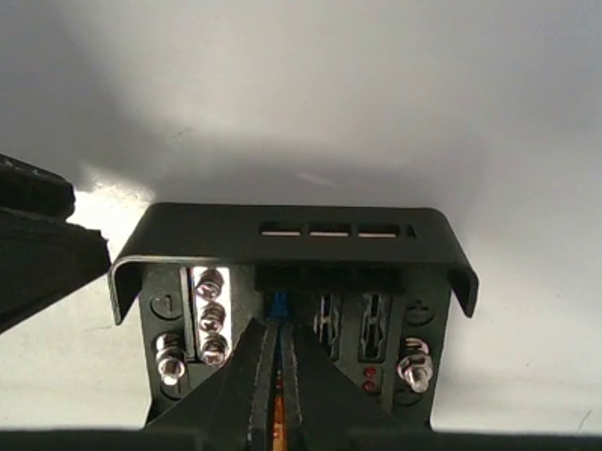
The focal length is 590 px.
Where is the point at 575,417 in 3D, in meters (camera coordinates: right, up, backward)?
(0.094, -0.066, -0.201)

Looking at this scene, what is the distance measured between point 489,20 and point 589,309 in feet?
0.31

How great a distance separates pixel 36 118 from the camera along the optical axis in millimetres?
158

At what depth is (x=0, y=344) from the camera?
0.629 feet

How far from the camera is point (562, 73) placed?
0.15m

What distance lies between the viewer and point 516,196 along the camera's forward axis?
0.17 m

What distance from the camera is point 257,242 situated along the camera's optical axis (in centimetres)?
14.5

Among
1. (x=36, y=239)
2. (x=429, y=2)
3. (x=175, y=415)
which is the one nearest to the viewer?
(x=175, y=415)

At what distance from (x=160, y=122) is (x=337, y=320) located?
2.75 inches

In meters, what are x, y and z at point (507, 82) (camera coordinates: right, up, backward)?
(0.052, 0.036, -0.151)

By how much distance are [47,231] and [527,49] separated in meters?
0.12

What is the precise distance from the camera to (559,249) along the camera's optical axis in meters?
0.17

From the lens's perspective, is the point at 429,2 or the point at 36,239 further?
the point at 429,2

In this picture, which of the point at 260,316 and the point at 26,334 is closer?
the point at 260,316

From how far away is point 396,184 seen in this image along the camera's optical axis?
0.16 meters

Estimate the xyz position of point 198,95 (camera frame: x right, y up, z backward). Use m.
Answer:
(-0.027, 0.033, -0.154)

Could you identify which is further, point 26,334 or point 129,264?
point 26,334

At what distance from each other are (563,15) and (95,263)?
0.414ft

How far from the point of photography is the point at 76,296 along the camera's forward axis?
183 mm

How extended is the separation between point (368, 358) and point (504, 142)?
0.222 ft

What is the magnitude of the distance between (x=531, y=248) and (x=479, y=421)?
0.07 m

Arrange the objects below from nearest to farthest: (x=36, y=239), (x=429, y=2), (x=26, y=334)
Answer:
(x=36, y=239), (x=429, y=2), (x=26, y=334)

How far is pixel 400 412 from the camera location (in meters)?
0.17
